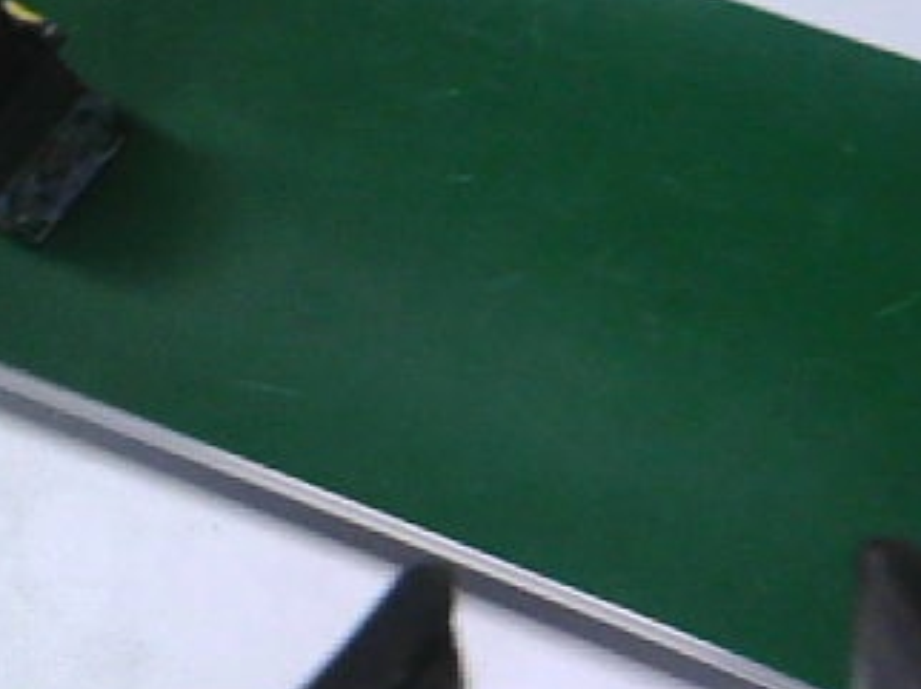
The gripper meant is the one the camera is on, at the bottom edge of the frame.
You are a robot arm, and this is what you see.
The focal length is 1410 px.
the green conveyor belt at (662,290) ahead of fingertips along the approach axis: 19.5 centimetres
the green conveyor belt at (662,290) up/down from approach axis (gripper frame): down: 4.2 centimetres
